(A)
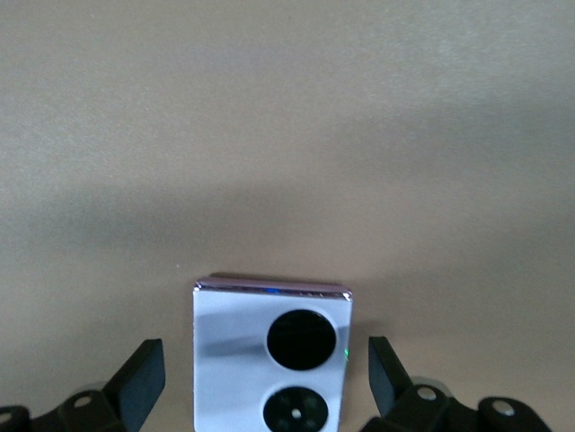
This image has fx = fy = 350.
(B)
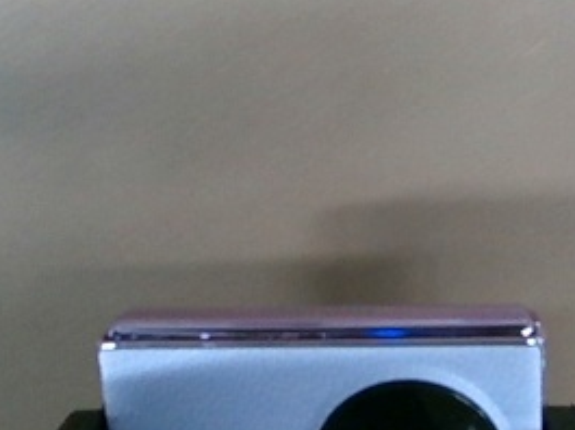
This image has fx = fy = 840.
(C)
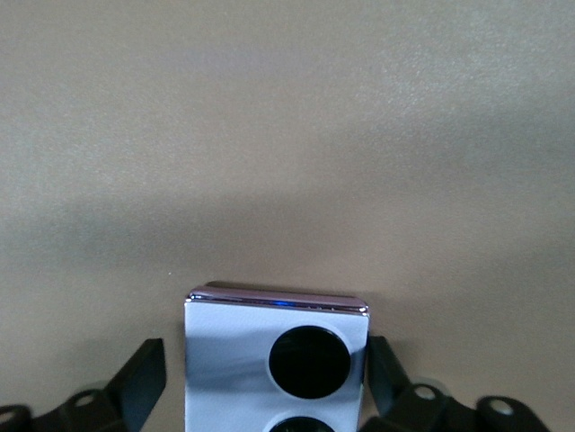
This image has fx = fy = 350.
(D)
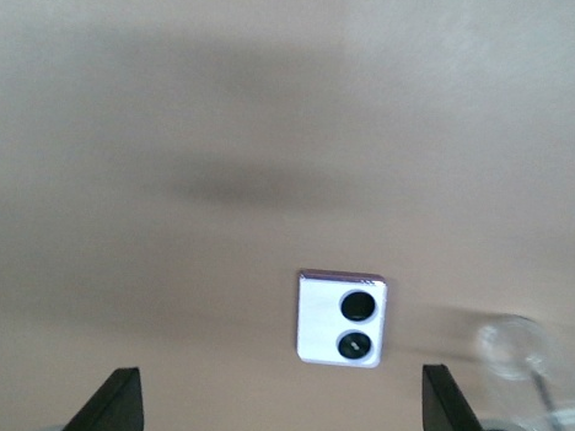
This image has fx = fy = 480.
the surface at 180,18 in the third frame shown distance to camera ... 133 mm
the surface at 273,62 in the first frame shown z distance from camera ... 151 mm
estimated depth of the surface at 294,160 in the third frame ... 140 mm
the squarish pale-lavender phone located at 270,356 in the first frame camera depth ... 161 mm
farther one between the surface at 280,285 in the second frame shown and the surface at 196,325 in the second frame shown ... The surface at 280,285 in the second frame shown
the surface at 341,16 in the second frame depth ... 184 mm
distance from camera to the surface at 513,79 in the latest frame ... 341 mm
